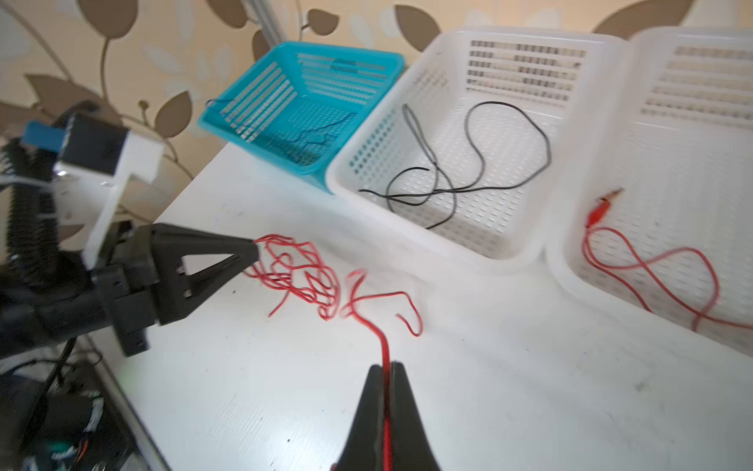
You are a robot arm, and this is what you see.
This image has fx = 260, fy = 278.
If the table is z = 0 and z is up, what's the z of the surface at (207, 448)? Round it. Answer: ~0 centimetres.
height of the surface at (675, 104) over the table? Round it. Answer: ~4 centimetres.
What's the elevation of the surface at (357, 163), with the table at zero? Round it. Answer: ~9 centimetres.
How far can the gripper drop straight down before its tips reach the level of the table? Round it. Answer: ~23 centimetres.
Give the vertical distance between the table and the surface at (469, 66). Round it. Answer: ~5 centimetres.
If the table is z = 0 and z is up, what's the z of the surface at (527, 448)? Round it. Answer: ~0 centimetres.
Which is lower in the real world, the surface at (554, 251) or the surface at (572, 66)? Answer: The surface at (572, 66).
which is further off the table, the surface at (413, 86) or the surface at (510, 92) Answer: The surface at (413, 86).
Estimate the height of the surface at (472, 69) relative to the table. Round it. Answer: ~5 centimetres.
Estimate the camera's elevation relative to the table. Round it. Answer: ~34 centimetres.
